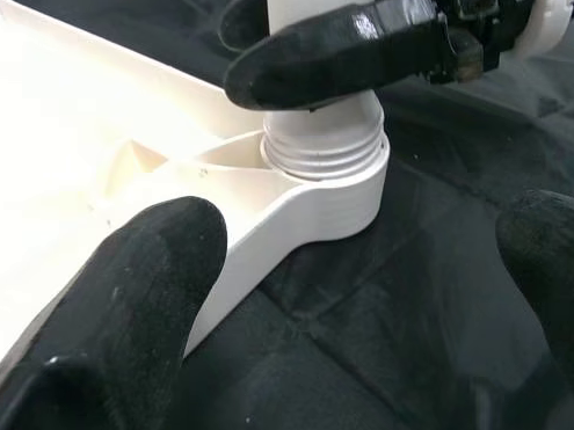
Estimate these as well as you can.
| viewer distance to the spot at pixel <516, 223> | 3.6 inches. |
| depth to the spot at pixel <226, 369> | 6.3 inches. |
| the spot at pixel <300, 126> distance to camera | 6.2 inches. |
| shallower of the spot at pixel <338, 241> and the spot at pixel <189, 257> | The spot at pixel <189, 257>. |
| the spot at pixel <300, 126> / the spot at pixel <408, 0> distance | 2.1 inches. |
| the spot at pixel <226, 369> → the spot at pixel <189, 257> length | 3.5 inches. |
